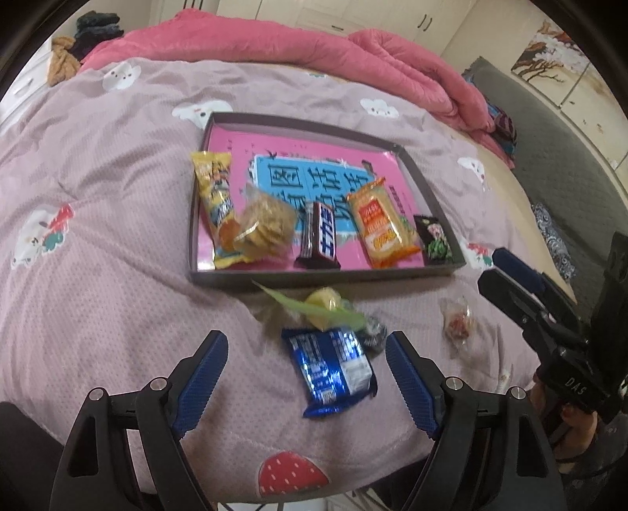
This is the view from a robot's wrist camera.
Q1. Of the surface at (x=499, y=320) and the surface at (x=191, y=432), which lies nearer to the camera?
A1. The surface at (x=191, y=432).

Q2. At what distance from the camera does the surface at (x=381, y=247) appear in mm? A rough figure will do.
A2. 230 millimeters.

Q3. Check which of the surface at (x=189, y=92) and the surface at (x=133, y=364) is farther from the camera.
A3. The surface at (x=189, y=92).

